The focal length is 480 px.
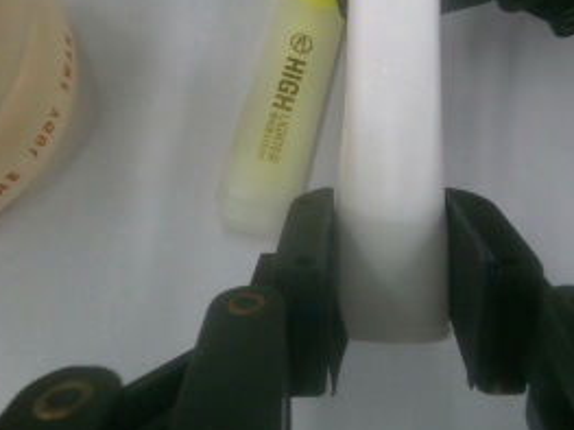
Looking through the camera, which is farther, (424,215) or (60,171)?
(60,171)

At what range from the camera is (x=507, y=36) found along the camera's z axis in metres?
0.180

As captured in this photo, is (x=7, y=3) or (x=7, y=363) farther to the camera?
(x=7, y=363)

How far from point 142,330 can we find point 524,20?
0.185m

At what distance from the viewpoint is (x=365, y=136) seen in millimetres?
81

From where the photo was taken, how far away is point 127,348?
0.485ft

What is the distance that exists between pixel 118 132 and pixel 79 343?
0.066 metres

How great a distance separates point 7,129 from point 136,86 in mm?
48

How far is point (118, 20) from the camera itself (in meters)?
0.166

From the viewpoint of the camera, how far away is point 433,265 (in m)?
0.082

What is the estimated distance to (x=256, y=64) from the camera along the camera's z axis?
0.168 meters

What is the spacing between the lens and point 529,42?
18.1 centimetres

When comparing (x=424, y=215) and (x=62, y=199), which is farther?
(x=62, y=199)

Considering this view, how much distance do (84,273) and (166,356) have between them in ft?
0.116

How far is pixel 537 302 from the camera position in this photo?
0.214 feet

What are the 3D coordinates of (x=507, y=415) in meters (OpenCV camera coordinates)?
(0.075, 0.068, 0.154)

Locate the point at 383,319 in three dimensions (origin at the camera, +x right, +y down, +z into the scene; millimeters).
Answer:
(17, 19, 83)

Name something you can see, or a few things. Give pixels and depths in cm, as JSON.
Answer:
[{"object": "yellow highlighter", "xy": [289, 101], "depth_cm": 15.1}]
